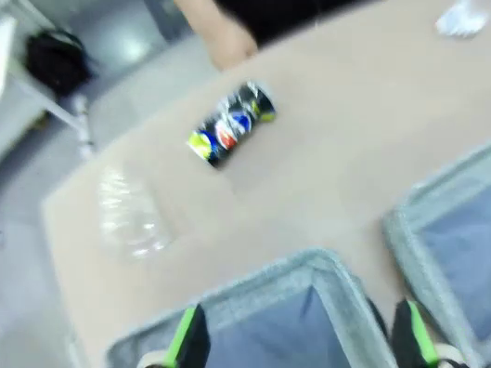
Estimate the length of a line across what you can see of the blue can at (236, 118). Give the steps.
True span ≈ 10.6 cm
Opposite edges: (197, 154), (266, 93)
Apparent span = √((266 - 197)² + (154 - 93)²) = 92 px
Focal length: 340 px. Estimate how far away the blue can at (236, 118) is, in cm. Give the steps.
Depth = focal length · true span / apparent span = 340 · 10.6 / 92 = 39.2 cm
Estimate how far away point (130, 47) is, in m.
1.65
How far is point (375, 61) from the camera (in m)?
0.40
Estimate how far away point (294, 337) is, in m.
0.37
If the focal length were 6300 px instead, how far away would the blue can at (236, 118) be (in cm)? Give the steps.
Depth = focal length · true span / apparent span = 6300 · 10.6 / 92 = 725.9 cm
